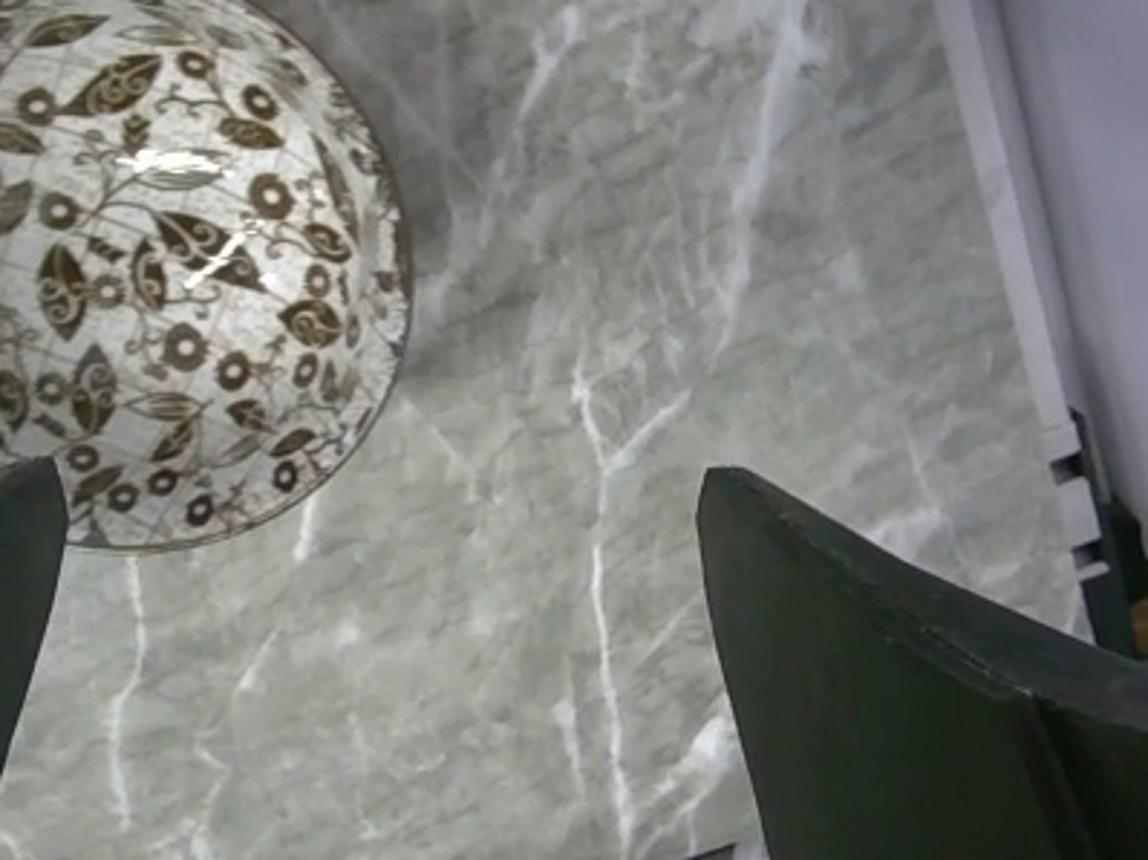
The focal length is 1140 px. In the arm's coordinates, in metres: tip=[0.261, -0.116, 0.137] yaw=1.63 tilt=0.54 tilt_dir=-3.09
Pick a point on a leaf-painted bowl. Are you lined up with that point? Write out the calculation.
Leaf-painted bowl: pixel (99, 226)
Going straight down, the gripper lands at: (388, 325)
Error right in the picture ≈ -0.068 m
Error up in the picture ≈ 0.009 m
Picture right, in the arm's axes = (cos(yaw), sin(yaw)) = (cos(1.63), sin(1.63)) = (-0.059, 0.998)
Picture up, in the arm's axes = (-sin(yaw), cos(yaw)) = (-0.998, -0.059)
Move = error right · picture right + error up · picture up = -0.068 · (-0.059, 0.998) + 0.009 · (-0.998, -0.059) = (-0.005, -0.068) m
New position = tip + move = (0.261, -0.116) + (-0.005, -0.068) = (0.256, -0.184) m
Distance to move = √((-0.005)² + (-0.068)²) = 0.068 m
Lined up (within 0.02 m)? 0.068 ≥ 0.02, so no
